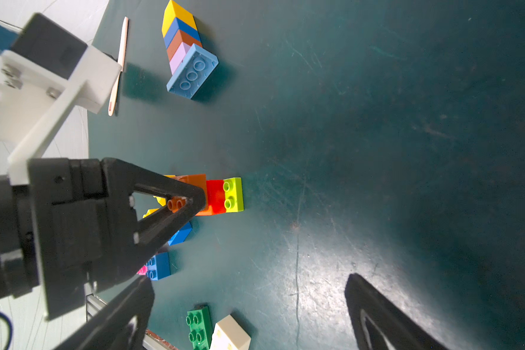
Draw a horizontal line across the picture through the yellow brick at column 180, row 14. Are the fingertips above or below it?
Below

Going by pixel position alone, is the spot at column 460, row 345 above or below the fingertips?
Below

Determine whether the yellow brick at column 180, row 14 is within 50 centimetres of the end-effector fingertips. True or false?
True

